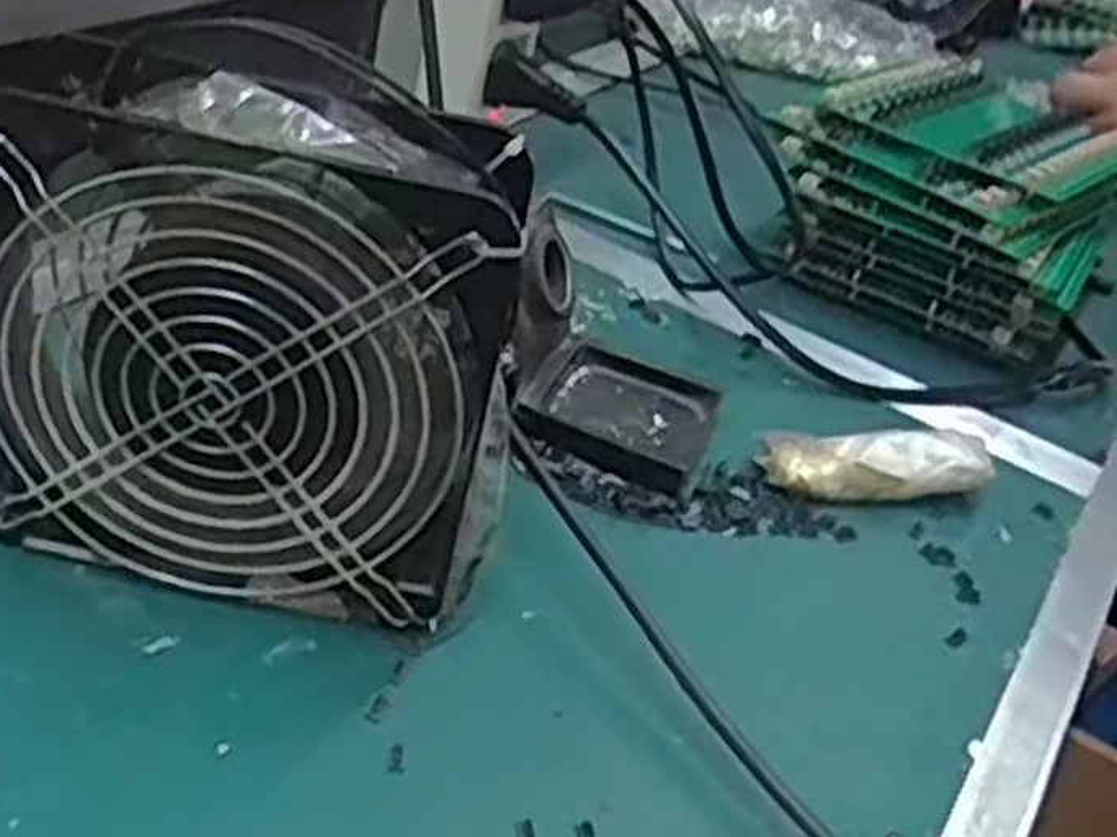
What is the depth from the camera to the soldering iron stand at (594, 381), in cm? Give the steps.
Opposite edges: (541, 207), (684, 496)
Actual span across the line of sight ≈ 12.5 cm
Span in the image = √((684 - 541)² + (496 - 207)²) = 322 px
Focal length ≈ 1290 px
Depth = focal length × actual span / span in the image = 1290 × 12.5 / 322 = 50.1 cm
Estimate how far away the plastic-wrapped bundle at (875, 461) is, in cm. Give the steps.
Opposite edges: (761, 467), (993, 464)
Actual span across the line of sight ≈ 9.0 cm
Span in the image = √((993 - 761)² + (467 - 464)²) = 232 px
Depth = focal length × actual span / span in the image = 1290 × 9.0 / 232 = 50.0 cm
